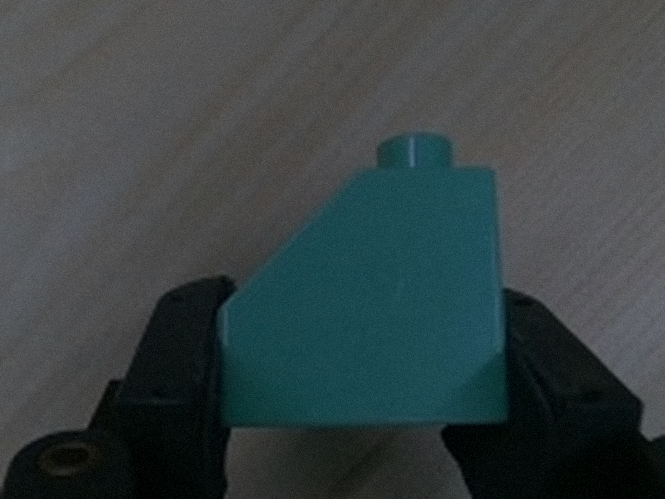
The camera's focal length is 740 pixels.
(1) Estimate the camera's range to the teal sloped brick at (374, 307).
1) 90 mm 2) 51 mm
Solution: 1) 90 mm
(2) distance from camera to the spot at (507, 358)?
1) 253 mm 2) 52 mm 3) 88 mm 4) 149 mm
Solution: 3) 88 mm
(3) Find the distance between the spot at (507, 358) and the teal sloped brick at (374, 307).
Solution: 17 mm
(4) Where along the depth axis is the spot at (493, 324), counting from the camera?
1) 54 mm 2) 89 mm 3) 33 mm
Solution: 2) 89 mm
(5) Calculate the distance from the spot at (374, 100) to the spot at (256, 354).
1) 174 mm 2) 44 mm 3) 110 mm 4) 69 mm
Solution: 4) 69 mm
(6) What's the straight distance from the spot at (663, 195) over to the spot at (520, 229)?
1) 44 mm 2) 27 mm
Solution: 2) 27 mm
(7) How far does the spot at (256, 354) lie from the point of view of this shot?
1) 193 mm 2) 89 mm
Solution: 2) 89 mm
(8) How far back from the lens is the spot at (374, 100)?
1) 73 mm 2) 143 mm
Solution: 2) 143 mm
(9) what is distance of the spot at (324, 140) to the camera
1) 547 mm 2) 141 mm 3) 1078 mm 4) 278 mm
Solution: 2) 141 mm
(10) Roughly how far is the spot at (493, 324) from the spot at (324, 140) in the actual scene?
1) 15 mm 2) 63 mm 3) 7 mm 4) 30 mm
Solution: 2) 63 mm
